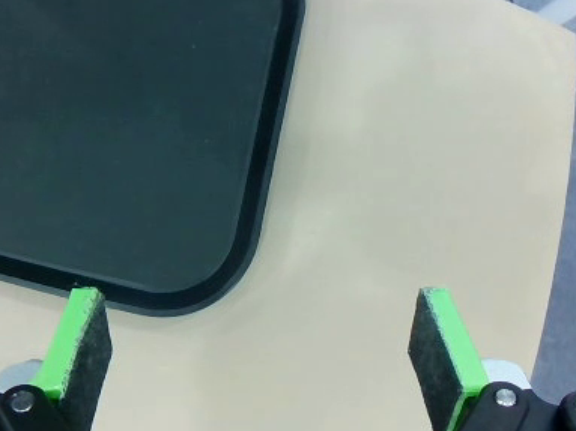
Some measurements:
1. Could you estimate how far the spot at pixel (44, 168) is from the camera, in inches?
12.8in.
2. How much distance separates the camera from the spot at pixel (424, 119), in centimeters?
About 37.2cm from the camera.
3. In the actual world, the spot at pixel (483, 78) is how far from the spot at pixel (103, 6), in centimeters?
Approximately 28.1cm.
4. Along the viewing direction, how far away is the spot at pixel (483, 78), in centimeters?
The camera is 38.2cm from the spot at pixel (483, 78).
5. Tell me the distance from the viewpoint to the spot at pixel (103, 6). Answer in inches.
Its depth is about 13.2in.
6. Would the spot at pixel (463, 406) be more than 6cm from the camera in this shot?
Yes
